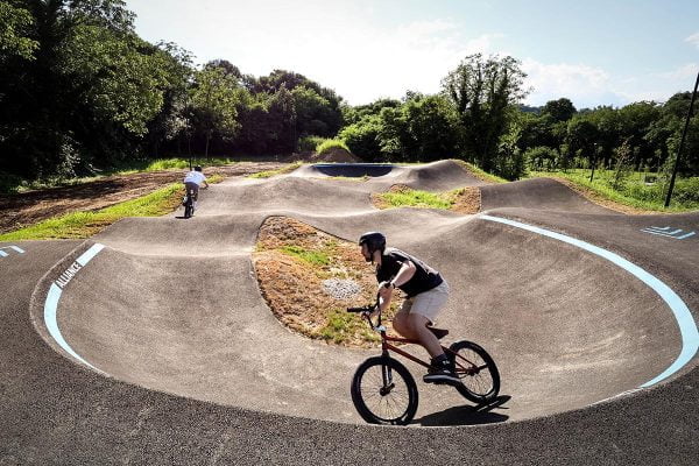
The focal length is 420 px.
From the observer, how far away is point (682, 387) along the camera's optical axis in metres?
4.38

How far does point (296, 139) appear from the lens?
68938 millimetres

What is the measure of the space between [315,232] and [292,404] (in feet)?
27.2

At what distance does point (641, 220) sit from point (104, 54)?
115ft

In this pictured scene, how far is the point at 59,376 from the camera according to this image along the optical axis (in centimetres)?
476

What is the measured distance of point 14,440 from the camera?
3.81 meters

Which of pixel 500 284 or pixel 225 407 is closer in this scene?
pixel 225 407

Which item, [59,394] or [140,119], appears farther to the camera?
[140,119]

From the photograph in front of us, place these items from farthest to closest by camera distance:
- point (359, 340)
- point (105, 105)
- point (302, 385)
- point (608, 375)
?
1. point (105, 105)
2. point (359, 340)
3. point (302, 385)
4. point (608, 375)

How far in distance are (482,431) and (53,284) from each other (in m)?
7.82

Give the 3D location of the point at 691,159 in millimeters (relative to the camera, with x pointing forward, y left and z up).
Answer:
(56062, -45748, 9898)

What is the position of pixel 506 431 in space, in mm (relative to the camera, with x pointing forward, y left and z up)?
(3959, -1480, -1877)

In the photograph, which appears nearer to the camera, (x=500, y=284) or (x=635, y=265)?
(x=635, y=265)

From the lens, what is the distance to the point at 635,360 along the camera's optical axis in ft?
19.1

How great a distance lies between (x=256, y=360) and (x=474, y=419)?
386 centimetres

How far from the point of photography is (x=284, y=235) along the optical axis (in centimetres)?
1348

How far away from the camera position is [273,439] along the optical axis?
3850mm

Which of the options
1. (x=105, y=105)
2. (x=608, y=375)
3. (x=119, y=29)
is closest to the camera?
(x=608, y=375)

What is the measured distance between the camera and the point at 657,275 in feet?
26.7

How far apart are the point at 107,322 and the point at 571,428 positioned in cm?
740

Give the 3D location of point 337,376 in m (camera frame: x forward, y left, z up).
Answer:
(7.02, 0.21, -2.41)

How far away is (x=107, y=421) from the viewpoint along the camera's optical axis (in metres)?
4.07

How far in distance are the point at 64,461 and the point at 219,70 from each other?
151ft
